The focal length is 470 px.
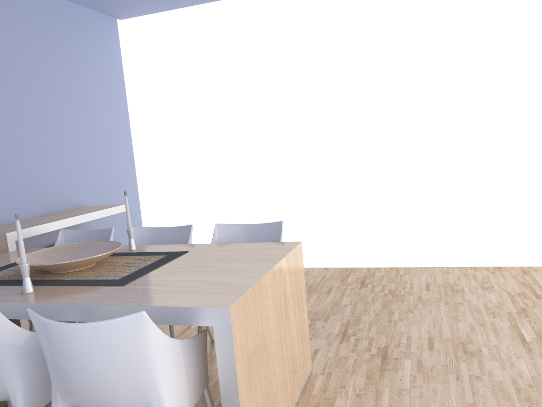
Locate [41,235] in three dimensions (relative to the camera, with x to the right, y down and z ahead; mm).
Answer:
(-1870, 260, 3817)

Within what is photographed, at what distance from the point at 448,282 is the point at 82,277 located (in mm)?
2887

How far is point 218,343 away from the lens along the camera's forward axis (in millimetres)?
1592

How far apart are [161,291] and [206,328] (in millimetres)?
1321

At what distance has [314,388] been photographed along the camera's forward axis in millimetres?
2382

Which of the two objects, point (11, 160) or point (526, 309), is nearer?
point (526, 309)

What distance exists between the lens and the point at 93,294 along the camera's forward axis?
185cm

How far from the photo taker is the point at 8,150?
3557 millimetres

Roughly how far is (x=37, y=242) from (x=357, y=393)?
2.80 m

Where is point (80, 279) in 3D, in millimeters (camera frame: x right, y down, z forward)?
(-856, 341, 2106)

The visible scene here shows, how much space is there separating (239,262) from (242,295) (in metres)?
0.50

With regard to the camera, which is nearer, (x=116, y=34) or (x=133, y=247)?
(x=133, y=247)

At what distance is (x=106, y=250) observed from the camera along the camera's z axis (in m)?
2.47

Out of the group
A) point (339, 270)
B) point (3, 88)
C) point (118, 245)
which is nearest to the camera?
point (118, 245)

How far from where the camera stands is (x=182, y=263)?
2.26m

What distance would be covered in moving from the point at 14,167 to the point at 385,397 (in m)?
3.10

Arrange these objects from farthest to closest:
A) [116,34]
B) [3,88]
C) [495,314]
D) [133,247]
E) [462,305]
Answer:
1. [116,34]
2. [3,88]
3. [462,305]
4. [495,314]
5. [133,247]

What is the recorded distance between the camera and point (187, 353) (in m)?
1.59

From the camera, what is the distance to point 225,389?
1.61 metres

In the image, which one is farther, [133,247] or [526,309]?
[526,309]

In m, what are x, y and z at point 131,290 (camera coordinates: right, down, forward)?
(-0.56, 0.35, 1.87)

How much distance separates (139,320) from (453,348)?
2.00 metres

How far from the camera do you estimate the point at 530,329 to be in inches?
112
